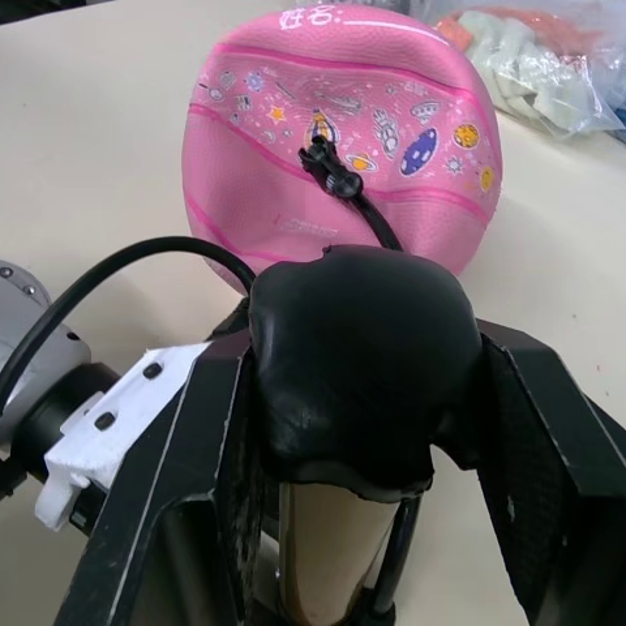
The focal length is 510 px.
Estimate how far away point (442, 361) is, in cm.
7.4
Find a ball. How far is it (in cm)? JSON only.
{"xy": [350, 123], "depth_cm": 26.3}
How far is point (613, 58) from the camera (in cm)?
51.9
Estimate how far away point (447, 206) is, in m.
0.234
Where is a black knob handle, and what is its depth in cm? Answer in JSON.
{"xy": [355, 357], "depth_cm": 7.3}
